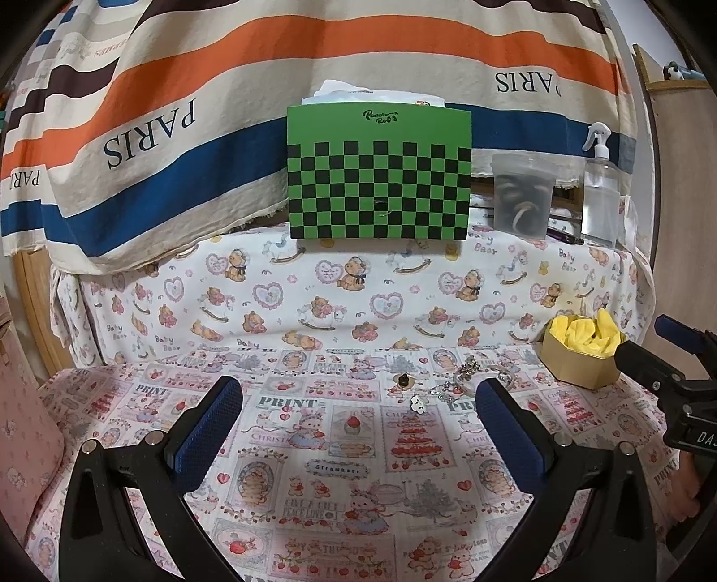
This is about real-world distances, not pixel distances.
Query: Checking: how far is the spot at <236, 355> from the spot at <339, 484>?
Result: around 21.5 centimetres
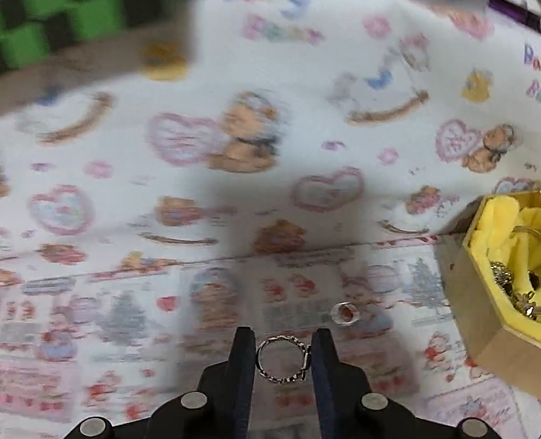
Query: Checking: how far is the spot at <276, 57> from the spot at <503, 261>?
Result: around 17.3 centimetres
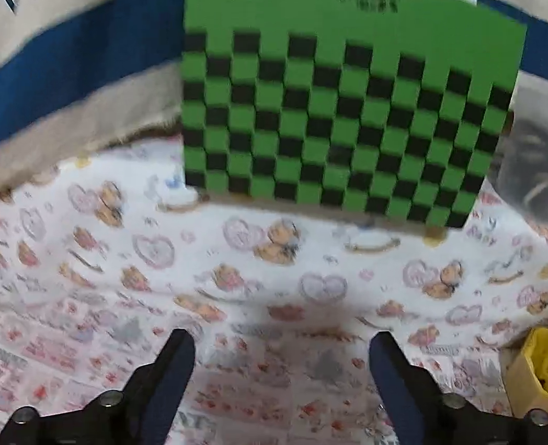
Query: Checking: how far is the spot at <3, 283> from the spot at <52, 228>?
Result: around 16.4 centimetres
